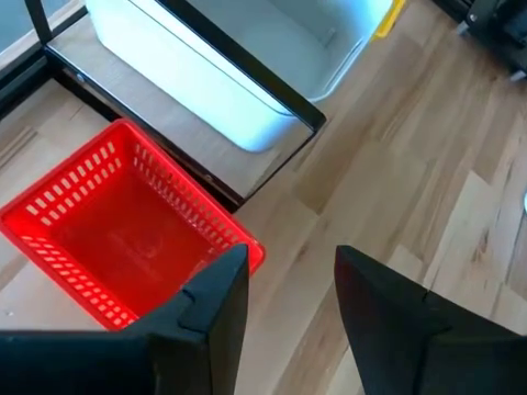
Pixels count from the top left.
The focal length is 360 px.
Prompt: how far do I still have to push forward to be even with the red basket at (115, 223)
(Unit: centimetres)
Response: Approximately 17.6 centimetres

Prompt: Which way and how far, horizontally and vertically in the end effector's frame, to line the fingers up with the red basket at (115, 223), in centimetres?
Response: Left 13.7 centimetres, down 6.4 centimetres

